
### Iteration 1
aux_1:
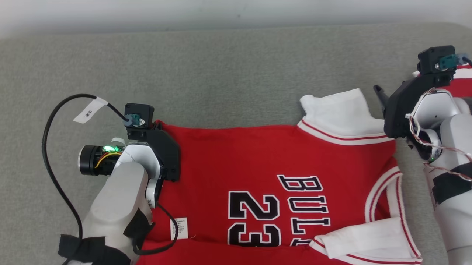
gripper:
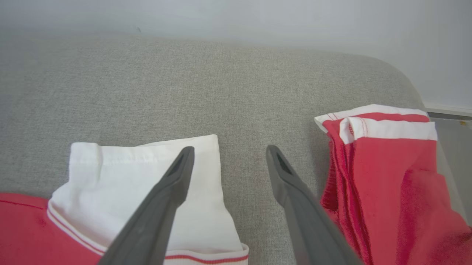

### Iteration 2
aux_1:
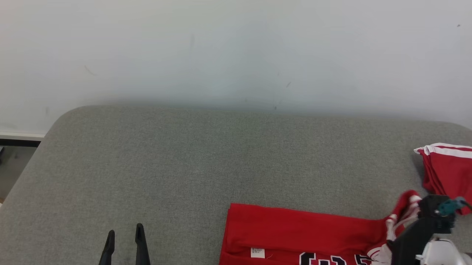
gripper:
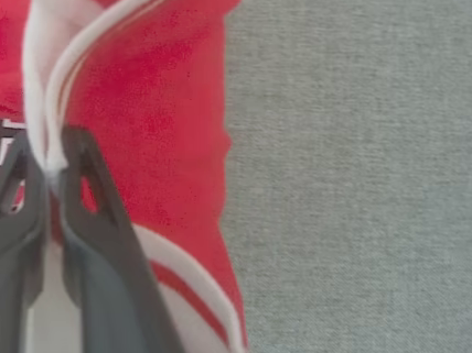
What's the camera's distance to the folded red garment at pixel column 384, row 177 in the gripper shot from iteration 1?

15.2 cm

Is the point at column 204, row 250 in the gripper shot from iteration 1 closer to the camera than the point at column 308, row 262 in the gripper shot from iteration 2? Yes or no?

yes

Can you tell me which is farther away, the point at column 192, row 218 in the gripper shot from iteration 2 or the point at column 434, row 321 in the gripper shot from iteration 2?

the point at column 434, row 321 in the gripper shot from iteration 2

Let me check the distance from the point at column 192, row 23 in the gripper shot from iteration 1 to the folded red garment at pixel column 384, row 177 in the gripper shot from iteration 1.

40.6 cm

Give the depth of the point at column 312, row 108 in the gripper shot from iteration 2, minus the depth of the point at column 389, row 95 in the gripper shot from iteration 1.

-4.4 cm

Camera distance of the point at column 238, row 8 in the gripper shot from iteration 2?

21.0 cm

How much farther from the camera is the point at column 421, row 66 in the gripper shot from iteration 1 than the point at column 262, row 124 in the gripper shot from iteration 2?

21.6 cm

